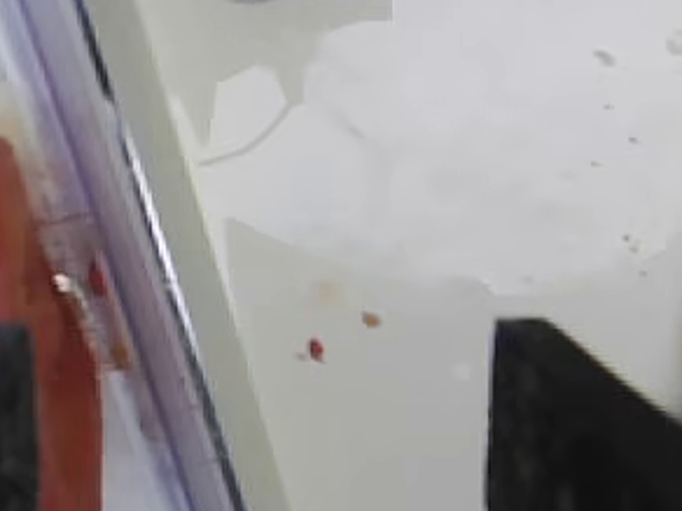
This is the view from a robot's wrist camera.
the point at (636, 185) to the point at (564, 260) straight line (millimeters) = 24
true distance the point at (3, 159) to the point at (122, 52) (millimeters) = 40
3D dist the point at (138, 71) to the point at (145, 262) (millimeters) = 45
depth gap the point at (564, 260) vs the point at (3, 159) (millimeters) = 55
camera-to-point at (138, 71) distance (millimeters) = 250
